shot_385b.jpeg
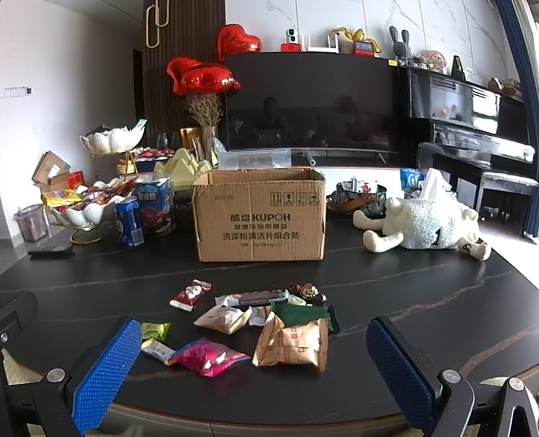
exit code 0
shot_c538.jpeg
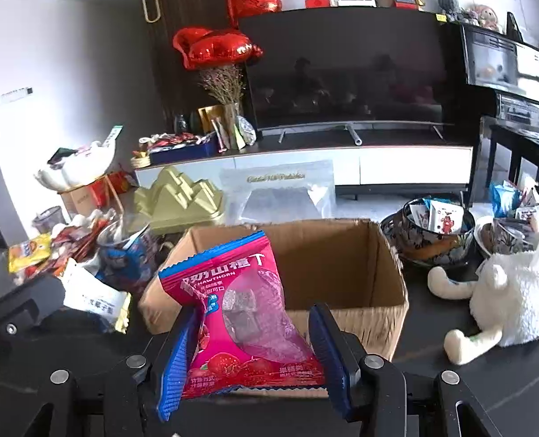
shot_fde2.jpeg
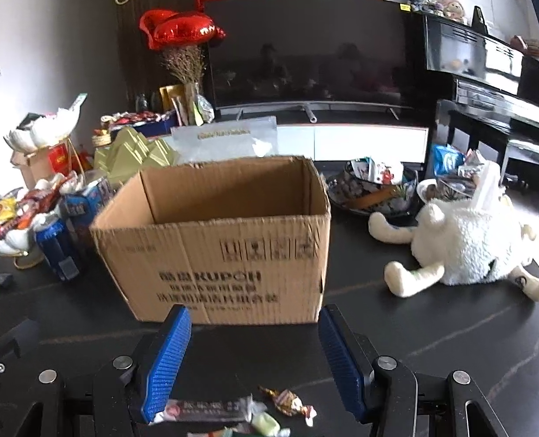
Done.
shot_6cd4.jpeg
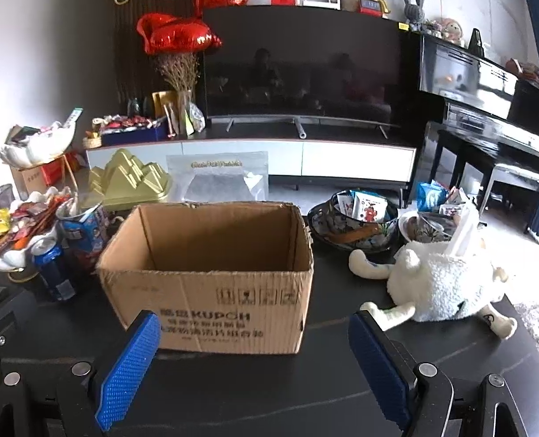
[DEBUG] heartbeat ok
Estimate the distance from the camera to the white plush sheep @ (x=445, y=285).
Estimated at 335mm.
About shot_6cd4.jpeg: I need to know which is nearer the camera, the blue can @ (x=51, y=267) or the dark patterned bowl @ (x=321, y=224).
The blue can is closer to the camera.
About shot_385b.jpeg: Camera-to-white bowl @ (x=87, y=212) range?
About 527mm.
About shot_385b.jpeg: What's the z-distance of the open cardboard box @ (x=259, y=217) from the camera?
Roughly 468mm.
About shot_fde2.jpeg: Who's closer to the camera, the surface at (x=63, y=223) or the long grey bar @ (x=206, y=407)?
The long grey bar @ (x=206, y=407) sits closer.
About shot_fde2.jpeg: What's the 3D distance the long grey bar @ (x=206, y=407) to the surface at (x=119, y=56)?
It comes to 2042mm.
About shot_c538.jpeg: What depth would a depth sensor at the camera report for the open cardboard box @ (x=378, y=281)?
That's 279mm.
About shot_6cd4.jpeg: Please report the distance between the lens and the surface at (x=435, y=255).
369mm or so.
